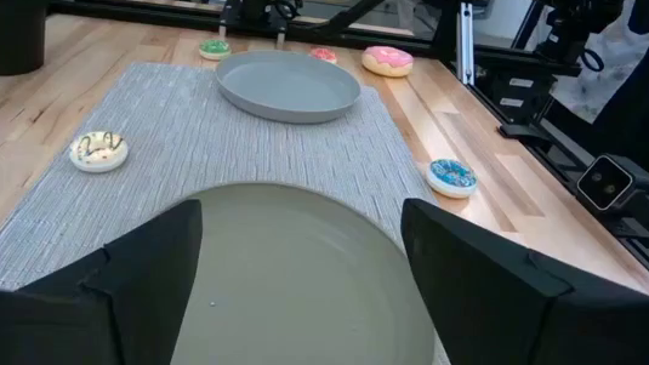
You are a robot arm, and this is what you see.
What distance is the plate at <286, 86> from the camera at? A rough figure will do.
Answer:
0.55 m or so.
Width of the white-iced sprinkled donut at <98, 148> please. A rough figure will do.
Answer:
Around 0.05 m across.
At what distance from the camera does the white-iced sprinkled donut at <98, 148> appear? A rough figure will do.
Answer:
Estimated at 0.35 m.
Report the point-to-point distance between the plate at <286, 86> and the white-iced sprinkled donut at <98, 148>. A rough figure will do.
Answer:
roughly 0.28 m
